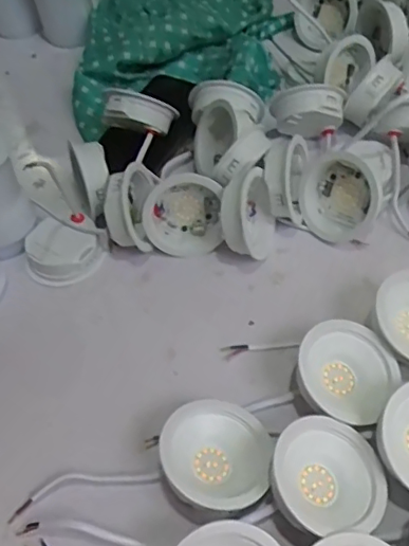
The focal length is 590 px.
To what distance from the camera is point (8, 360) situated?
0.457 meters

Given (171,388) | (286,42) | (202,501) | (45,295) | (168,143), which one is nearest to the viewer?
(202,501)

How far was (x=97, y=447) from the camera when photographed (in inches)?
15.95

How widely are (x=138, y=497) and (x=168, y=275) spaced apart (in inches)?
7.29

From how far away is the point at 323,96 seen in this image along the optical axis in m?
0.526

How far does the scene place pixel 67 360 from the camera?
1.477 feet

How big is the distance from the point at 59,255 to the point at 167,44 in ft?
0.903

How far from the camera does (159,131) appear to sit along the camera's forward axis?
1.801 feet

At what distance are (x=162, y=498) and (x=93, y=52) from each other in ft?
1.571

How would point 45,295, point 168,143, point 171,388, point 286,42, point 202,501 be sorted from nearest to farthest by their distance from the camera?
point 202,501
point 171,388
point 45,295
point 168,143
point 286,42

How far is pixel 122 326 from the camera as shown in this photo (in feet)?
1.541

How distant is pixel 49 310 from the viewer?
474 mm

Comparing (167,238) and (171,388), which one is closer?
(171,388)

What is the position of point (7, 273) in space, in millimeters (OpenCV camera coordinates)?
(-165, 1, 498)

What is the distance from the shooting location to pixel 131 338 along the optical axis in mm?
463

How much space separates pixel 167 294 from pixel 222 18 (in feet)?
1.120

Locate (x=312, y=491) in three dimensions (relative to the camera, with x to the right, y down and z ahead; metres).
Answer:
(0.066, 0.133, 0.359)

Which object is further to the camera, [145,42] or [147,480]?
[145,42]

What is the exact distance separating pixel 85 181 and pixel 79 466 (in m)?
0.223

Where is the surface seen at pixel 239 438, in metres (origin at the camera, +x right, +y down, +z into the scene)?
(0.023, 0.108, 0.385)

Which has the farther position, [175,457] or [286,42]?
[286,42]

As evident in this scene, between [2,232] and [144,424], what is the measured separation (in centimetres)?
20.7

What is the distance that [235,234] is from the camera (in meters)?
0.460
